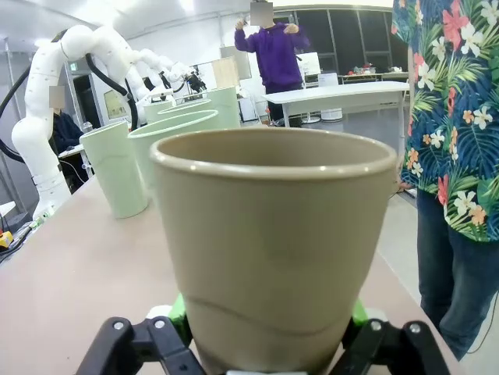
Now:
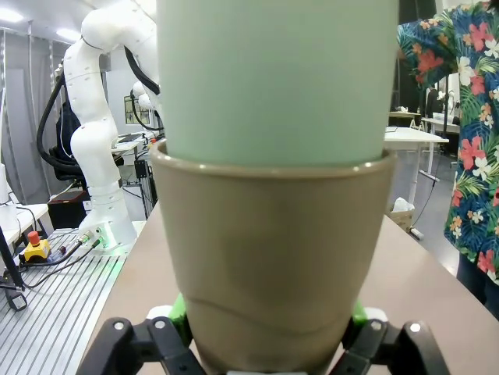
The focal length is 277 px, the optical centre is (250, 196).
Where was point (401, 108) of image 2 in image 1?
[394, 69]
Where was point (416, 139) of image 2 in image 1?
[396, 89]
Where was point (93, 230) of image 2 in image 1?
[41, 215]
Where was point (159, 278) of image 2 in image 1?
[46, 241]
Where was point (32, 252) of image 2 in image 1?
out of view
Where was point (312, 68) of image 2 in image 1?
out of view
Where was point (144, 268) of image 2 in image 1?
[42, 235]
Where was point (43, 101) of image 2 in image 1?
hidden
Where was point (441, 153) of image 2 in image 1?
hidden
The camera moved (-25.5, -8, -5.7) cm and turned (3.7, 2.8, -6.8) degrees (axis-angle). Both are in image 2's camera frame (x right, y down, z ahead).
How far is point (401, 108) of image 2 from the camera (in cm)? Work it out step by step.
In image 1: (394, 69)
Lens distortion: too large to triangulate
Depth by eye ≈ 580.6 cm
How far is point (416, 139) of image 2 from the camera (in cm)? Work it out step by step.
In image 1: (396, 89)
Lens distortion: too large to triangulate
Depth by eye ≈ 173.7 cm
